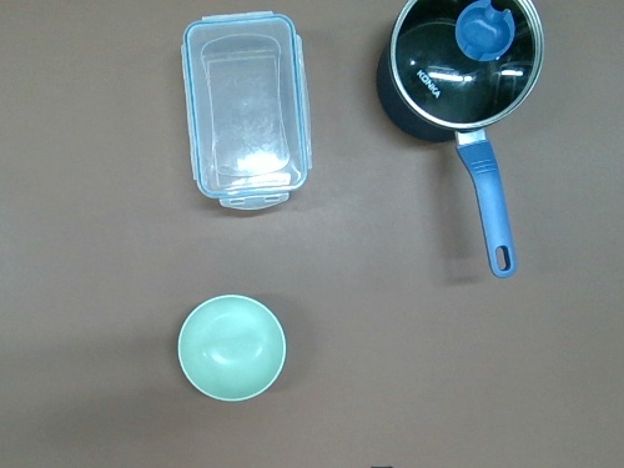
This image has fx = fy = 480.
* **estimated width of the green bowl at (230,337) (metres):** 0.14
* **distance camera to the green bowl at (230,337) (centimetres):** 64
